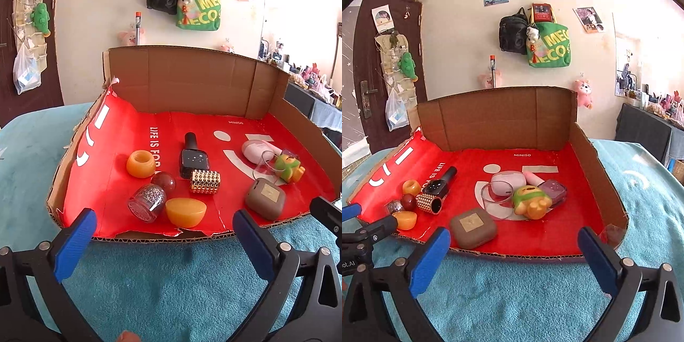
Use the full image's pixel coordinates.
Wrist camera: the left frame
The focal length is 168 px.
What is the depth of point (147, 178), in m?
0.196
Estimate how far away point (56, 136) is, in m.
0.266
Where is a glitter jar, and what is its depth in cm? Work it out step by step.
Pixel: (147, 204)
Edge pixels: (136, 217), (160, 186)
Apparent size = sqrt((160 - 136)^2 + (217 - 186)^2) = 39 px
Real size ≈ 3.6 cm
Depth = focal length * real size / apparent size = 168 * 3.6 / 39 = 15.5 cm
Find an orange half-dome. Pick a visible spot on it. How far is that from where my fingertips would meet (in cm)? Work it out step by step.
Where the fingertips would meet: at (163, 206), depth ≈ 13.1 cm
Orange half-dome: at (186, 212), depth ≈ 14.0 cm
Ahead = object depth - fingertip depth = 14.0 - 13.1 = 0.9 cm
Right of the fingertips ≈ 1.9 cm
Down from the fingertips ≈ 0.8 cm
Distance = sqrt(ahead^2 + right^2 + down^2) = sqrt(0.9^2 + 1.9^2 + 0.8^2) = 2.2 cm
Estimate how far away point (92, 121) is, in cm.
19.5
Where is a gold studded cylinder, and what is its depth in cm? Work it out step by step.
Pixel: (205, 181)
Edge pixels: (204, 194), (206, 170)
Apparent size = sqrt((206 - 204)^2 + (194 - 170)^2) = 24 px
Real size ≈ 2.5 cm
Depth = focal length * real size / apparent size = 168 * 2.5 / 24 = 17.5 cm
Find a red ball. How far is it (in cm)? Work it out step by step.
Pixel: (164, 181)
Edge pixels: (154, 174), (174, 188)
Apparent size = sqrt((174 - 154)^2 + (188 - 174)^2) = 24 px
Real size ≈ 2.6 cm
Depth = focal length * real size / apparent size = 168 * 2.6 / 24 = 18.2 cm
